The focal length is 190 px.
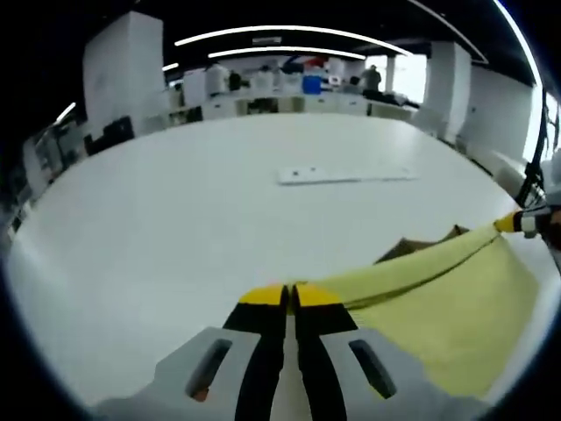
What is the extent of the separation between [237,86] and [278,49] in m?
1.992

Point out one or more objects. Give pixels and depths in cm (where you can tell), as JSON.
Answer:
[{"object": "pale yellow garment", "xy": [438, 307]}, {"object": "white table", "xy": [219, 202], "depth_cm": 24.8}, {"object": "brown template", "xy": [419, 246], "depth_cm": 17.1}, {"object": "thin white strip", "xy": [346, 175], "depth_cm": 30.3}]

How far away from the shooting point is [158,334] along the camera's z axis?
0.330ft

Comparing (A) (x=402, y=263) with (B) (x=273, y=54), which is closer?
(A) (x=402, y=263)

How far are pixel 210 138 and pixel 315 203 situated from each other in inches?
16.83

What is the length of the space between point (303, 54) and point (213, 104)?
4.775 meters

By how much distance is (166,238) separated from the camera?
19.2 centimetres

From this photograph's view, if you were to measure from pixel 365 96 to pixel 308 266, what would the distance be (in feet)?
9.090

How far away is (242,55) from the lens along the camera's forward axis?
14.321 feet

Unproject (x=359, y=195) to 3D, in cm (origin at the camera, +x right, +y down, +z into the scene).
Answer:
(10.6, -1.6, 25.8)

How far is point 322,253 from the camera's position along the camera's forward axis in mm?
178

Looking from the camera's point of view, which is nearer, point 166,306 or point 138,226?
point 166,306

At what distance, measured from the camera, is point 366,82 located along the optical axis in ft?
10.546

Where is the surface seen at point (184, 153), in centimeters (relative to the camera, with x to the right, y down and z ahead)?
(-26.8, -13.9, 41.9)

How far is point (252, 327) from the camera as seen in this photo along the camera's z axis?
66mm

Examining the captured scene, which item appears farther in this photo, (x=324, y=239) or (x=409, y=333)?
(x=324, y=239)

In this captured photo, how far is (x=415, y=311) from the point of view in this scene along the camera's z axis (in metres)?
0.111

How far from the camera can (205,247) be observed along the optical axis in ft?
0.601
